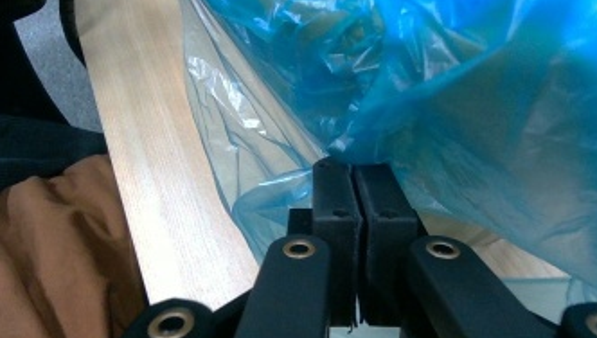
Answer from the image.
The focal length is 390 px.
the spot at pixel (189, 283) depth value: 25.1 centimeters.
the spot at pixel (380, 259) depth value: 7.8 centimeters.
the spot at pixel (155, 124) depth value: 31.3 centimeters.
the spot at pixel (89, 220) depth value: 33.3 centimeters.
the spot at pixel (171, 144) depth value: 30.2 centimeters.
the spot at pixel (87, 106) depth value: 118.0 centimeters.
